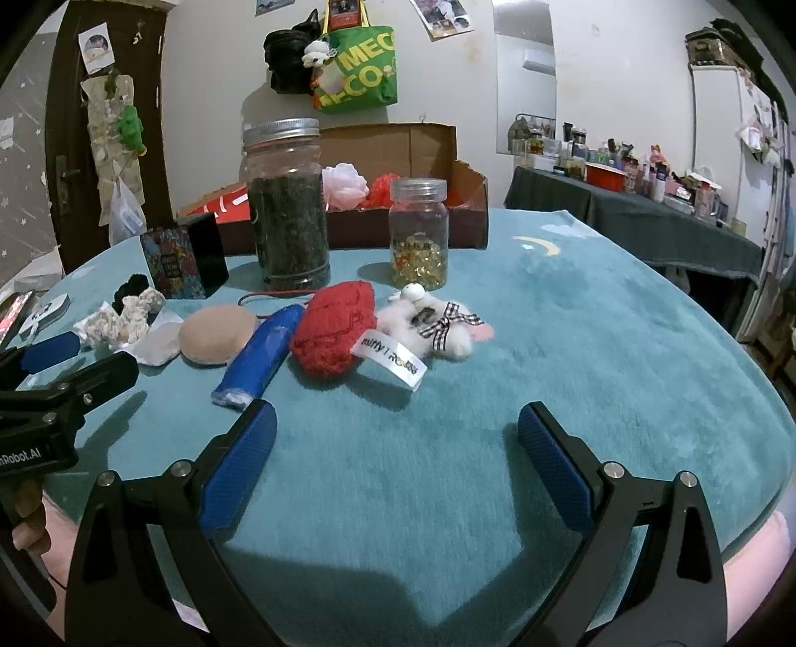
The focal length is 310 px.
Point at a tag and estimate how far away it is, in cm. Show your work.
Position in the image: (374, 344)
Edge pixels: (359, 338), (422, 377)
Size in the image = sqrt((422 - 359)**2 + (377 - 338)**2) = 74 px
Actual size ~ 3.1 cm
Distance = focal length * actual size / size in the image = 310 * 3.1 / 74 = 13.0 cm
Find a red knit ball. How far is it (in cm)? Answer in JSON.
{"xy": [338, 315], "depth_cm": 13.4}
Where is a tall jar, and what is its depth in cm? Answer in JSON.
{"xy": [283, 151], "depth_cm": 16.5}
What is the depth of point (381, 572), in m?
0.066
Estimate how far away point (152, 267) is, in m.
0.207
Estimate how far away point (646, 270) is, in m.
0.252
